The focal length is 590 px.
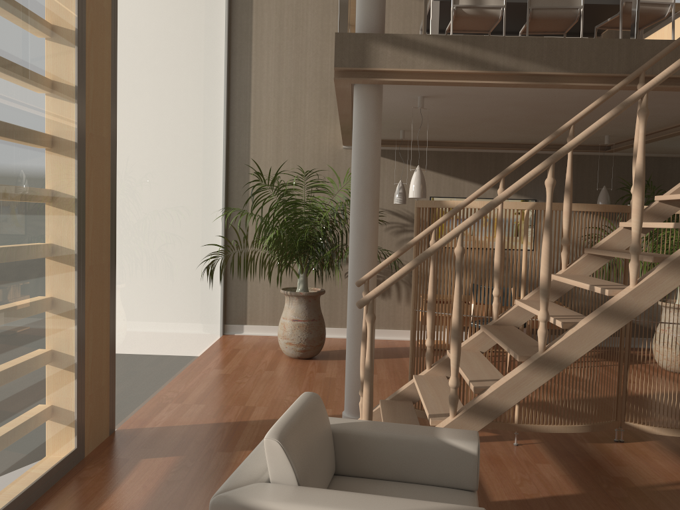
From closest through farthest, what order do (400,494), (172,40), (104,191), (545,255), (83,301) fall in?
(400,494) < (545,255) < (83,301) < (104,191) < (172,40)

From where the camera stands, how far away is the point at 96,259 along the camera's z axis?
3666mm

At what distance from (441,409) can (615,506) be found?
3.54ft

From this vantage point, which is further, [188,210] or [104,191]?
[188,210]

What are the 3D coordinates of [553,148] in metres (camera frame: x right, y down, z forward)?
(2.60, -1.30, 7.18)

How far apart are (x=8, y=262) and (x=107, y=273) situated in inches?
43.3

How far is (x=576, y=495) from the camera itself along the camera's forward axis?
3.27m

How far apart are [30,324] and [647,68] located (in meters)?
3.84

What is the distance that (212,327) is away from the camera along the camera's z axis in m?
6.86

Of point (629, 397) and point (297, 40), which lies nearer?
point (629, 397)

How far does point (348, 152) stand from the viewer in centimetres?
731

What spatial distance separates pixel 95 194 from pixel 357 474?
91.5 inches

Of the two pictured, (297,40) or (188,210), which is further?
(297,40)

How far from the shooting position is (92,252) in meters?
3.61

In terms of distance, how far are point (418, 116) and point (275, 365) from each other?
9.25ft

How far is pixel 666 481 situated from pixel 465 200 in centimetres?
205

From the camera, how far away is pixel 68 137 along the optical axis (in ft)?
10.7

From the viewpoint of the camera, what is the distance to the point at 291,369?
5.81 meters

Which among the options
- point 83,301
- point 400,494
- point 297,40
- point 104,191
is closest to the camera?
point 400,494

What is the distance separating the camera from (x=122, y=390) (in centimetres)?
419

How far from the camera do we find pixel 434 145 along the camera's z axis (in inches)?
284

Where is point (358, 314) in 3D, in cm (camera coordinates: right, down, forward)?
(13, 41, 405)

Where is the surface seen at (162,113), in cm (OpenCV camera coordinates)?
(-147, -117, 487)
